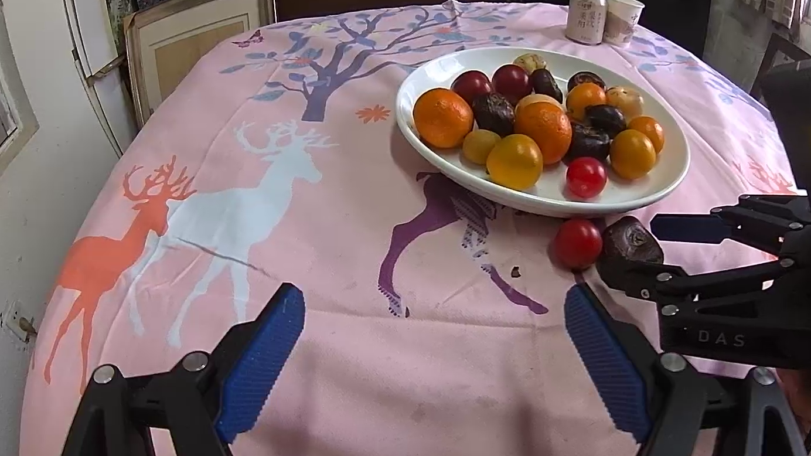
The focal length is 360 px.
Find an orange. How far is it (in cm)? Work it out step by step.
Pixel: (443, 116)
Edge pixels: (417, 100), (465, 135)
Apparent span = √((465 − 417)² + (135 − 100)²) = 59 px
True span ≈ 4.4 cm
Distance = focal length × true span / apparent span = 360 × 4.4 / 59 = 26.8 cm
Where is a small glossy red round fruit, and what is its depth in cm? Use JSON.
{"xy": [586, 177], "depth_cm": 22.8}
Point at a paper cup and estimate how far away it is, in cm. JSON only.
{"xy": [622, 19], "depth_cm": 49.3}
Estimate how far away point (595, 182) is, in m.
0.228
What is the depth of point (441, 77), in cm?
34.7
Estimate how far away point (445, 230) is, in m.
0.231
